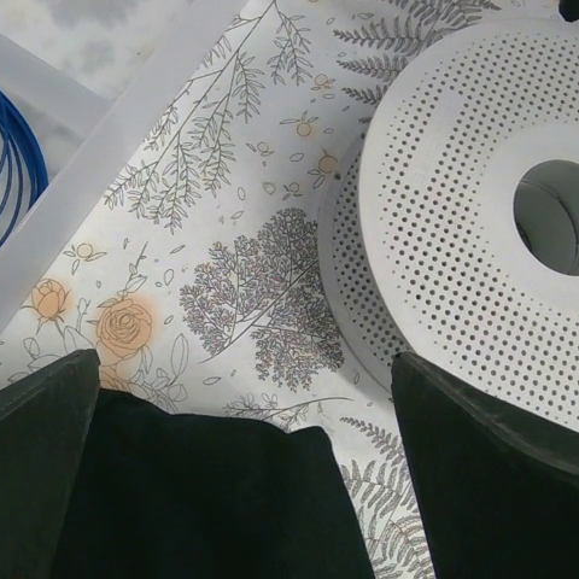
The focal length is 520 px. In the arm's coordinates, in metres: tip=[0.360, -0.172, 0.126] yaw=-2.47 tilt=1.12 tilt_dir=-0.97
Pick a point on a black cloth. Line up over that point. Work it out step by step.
Black cloth: at (210, 495)
Spot straight below the gripper: (217, 388)
Gap right in the image ≈ -0.004 m
Gap up in the image ≈ -0.047 m
Image right, in the arm's axes = (cos(yaw), sin(yaw)) = (cos(-2.47), sin(-2.47)) = (-0.783, -0.622)
Image up, in the arm's axes = (-sin(yaw), cos(yaw)) = (0.622, -0.783)
Move = gap right × image right + gap up × image up = -0.004 × (-0.783, -0.622) + (-0.047) × (0.622, -0.783) = (-0.026, 0.039) m
Goal = tip + move = (0.360, -0.172) + (-0.026, 0.039) = (0.334, -0.133) m
Length of the move = √((-0.026)² + 0.039²) = 0.047 m
Lined up before the move (within 0.02 m)? 0.047 ≥ 0.02, so no
